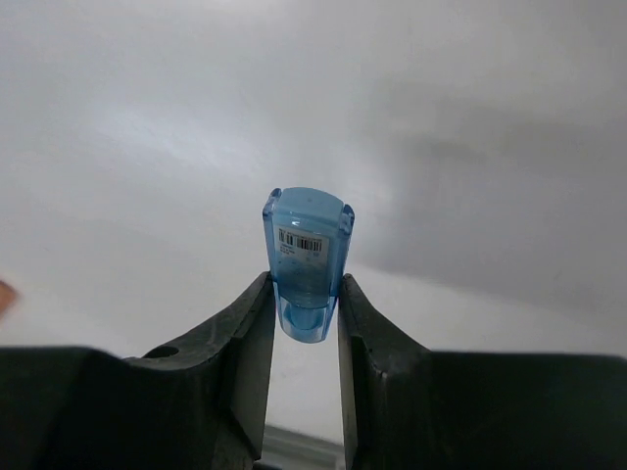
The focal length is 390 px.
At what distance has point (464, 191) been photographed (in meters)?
0.199

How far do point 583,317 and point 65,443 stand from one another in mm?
274

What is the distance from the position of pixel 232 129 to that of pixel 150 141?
48 mm

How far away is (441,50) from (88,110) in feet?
0.585

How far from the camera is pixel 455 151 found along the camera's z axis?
18.9cm

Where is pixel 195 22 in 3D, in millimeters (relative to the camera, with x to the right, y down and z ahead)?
(-57, -95, 171)

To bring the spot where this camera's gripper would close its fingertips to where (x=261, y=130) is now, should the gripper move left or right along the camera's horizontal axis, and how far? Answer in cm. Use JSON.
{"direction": "left", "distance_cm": 2.5}

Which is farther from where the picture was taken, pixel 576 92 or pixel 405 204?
pixel 405 204

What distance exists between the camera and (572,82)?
6.54 inches

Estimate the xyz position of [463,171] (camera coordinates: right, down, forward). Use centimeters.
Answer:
(7.1, -3.0, 19.4)

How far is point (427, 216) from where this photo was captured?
0.688 ft

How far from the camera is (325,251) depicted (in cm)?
12.1

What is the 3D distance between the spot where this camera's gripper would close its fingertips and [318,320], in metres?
0.016

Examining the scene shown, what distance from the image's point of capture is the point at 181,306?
0.271 m

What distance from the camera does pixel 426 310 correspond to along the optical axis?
0.246 metres

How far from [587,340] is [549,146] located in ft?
0.460

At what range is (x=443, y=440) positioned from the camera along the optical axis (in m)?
0.029

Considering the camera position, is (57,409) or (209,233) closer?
(57,409)

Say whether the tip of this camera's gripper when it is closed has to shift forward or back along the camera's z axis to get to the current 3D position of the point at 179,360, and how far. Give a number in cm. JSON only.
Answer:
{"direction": "back", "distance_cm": 8.3}

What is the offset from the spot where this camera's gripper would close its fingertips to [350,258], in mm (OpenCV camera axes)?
(23, -4, 82)

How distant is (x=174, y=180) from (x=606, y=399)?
8.60 inches

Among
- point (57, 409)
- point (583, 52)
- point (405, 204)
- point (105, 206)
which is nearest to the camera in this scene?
point (57, 409)

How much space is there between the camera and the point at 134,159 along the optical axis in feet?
0.697

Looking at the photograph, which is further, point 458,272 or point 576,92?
point 458,272

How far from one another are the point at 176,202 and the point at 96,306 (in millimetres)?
124

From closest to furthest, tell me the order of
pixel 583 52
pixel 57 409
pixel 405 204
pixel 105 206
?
pixel 57 409 < pixel 583 52 < pixel 405 204 < pixel 105 206

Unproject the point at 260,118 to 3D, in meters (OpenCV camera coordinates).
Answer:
(-0.031, -0.057, 0.192)
